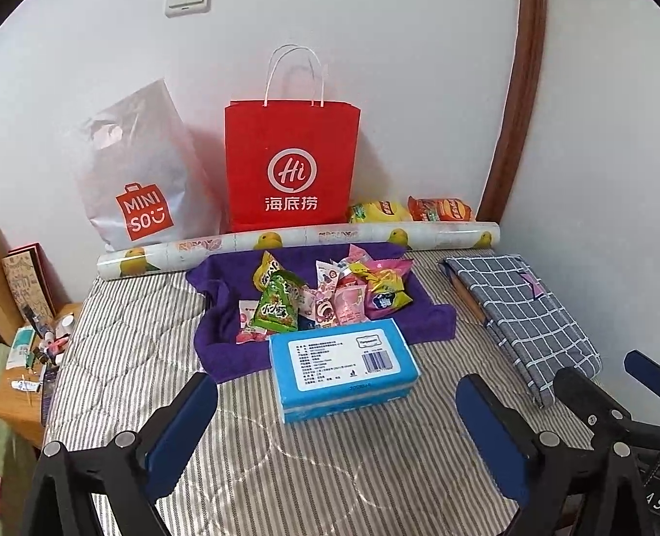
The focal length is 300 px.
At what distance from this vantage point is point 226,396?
0.321 m

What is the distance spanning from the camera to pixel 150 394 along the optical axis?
30.1 centimetres

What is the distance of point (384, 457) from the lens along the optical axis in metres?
0.276

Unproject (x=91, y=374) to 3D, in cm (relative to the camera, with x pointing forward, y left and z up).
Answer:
(30.3, 34.1, -14.1)

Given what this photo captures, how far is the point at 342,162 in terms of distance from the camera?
0.516 meters

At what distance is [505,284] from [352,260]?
31.4 cm

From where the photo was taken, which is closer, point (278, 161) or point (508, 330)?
point (508, 330)

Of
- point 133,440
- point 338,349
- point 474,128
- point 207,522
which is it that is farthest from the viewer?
point 474,128

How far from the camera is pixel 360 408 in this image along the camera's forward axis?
0.327m

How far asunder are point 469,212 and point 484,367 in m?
0.456

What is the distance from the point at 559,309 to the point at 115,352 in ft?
2.609

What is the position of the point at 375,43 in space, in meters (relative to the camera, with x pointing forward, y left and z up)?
(0.494, -0.092, 0.479)

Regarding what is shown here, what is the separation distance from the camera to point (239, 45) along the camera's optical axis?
44.1 centimetres

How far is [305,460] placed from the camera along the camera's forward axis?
267 mm

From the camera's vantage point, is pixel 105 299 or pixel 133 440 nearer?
pixel 133 440

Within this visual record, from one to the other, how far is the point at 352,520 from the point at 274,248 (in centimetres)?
42.6

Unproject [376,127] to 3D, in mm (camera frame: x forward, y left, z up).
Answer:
(617, -103, 319)

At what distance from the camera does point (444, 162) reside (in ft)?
2.315

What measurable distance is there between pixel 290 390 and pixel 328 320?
0.424 ft

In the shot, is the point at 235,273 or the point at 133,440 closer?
the point at 133,440

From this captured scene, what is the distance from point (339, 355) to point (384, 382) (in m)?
0.058

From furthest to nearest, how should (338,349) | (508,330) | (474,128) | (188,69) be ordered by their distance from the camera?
(474,128)
(188,69)
(508,330)
(338,349)

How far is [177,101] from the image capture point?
1.546 feet
